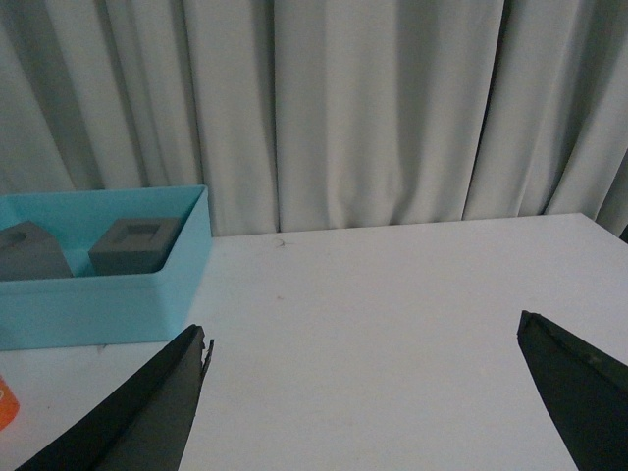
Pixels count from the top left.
Does the orange cylinder appear to the left or to the right of the blue box located at [119, 321] in the frame? Answer in JSON.
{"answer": "left"}

Would a 600 millimeters advance along the gripper axis leave the fingertips short of the level of the blue box located at [119, 321]? Answer in JSON.
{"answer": false}

Judging by the image, which way, down or up, should the orange cylinder go to reach the blue box located at [119, 321]? Answer in JSON.
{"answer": "up"}

